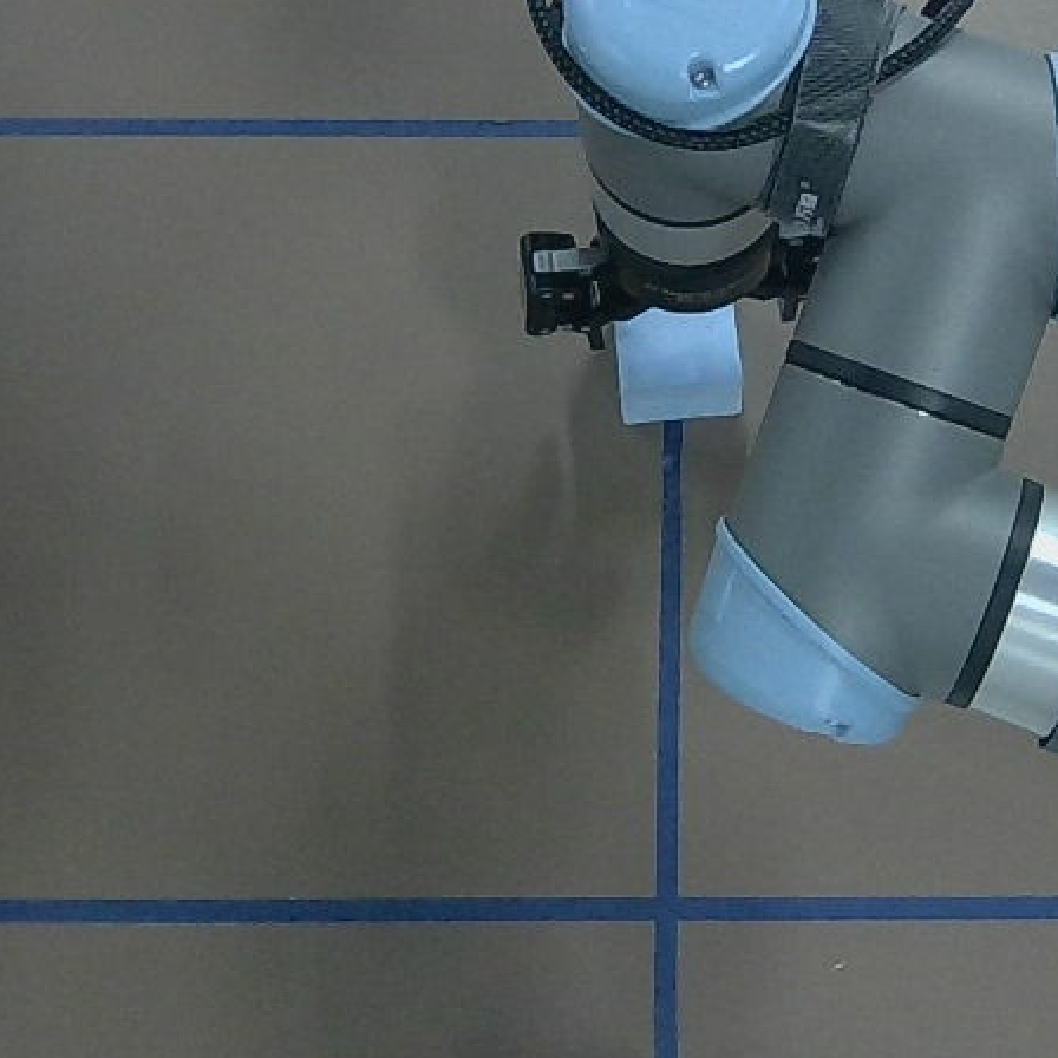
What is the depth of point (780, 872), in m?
0.765
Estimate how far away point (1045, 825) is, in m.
0.772
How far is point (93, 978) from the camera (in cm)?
74.3
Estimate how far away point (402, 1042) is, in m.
0.735
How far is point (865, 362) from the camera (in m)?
0.498
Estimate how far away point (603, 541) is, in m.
0.819
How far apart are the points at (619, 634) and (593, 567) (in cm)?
3.6
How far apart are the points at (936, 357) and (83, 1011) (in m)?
0.519
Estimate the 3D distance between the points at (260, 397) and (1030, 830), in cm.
43.6
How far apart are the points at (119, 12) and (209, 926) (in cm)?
49.2
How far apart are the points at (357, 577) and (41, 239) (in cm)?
25.2
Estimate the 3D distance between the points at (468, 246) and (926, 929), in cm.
40.7
